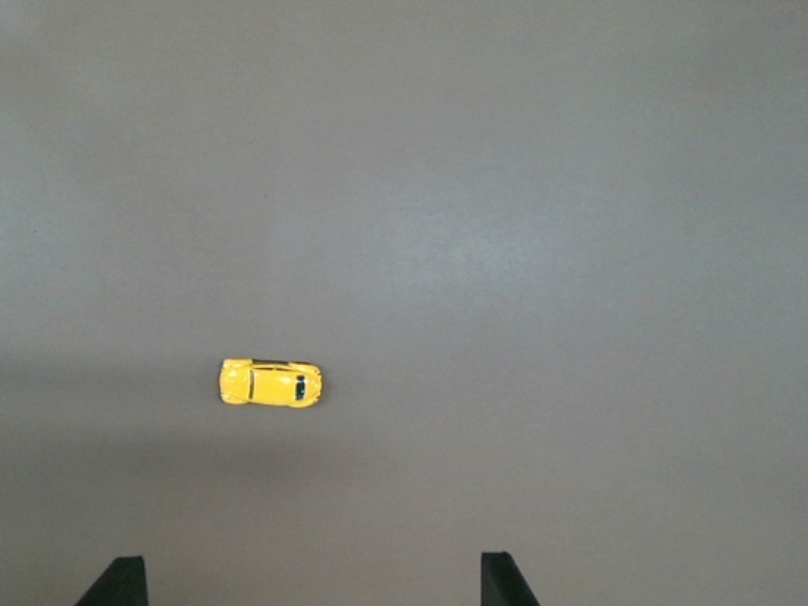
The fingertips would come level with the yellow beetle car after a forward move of 412 mm.
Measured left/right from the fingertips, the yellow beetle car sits 59 mm to the left.
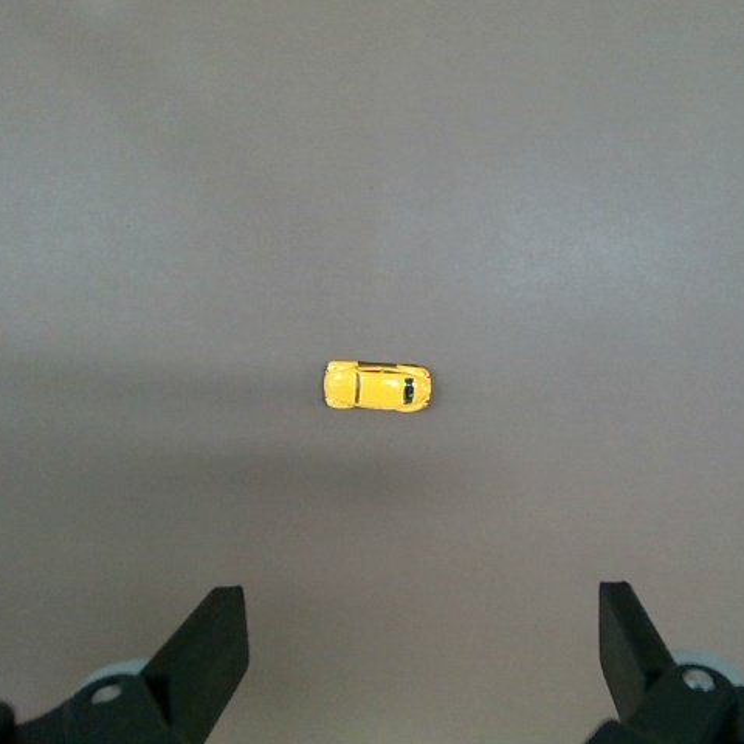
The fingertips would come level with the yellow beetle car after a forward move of 414 mm.
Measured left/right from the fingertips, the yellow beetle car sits 69 mm to the left.
